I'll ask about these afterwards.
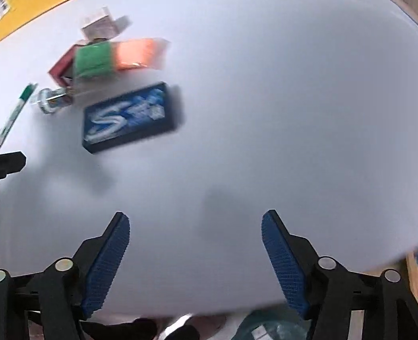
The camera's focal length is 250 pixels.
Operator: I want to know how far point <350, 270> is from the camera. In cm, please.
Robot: 15.5 centimetres.
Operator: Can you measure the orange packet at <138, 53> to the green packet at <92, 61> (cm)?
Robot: 5.7 centimetres.
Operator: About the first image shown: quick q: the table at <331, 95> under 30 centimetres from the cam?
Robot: Yes.
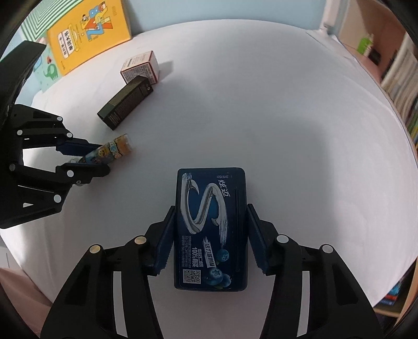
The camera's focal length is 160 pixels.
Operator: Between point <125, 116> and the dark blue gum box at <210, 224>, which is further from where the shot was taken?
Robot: Point <125, 116>.
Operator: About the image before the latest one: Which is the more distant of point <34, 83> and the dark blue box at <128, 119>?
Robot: Point <34, 83>.
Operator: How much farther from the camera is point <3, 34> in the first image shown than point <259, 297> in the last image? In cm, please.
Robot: 33.4 centimetres.
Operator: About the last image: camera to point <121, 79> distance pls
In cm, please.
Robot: 21.5 centimetres.
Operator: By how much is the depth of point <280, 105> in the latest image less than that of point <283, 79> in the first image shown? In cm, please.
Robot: 6.6 centimetres.
